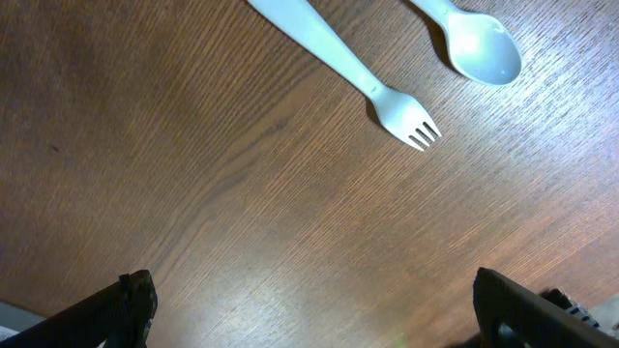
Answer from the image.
Prompt: If the picture were gradually cropped from its right side, which of the spoon near x=482, y=47 or the fork near x=293, y=15 would survive longer?
Response: The fork

Prompt: If a robot asked for the item further left, in the camera's view, chose wrongly, which did it take, the fork near x=293, y=15 or the spoon near x=482, y=47?
Response: The spoon

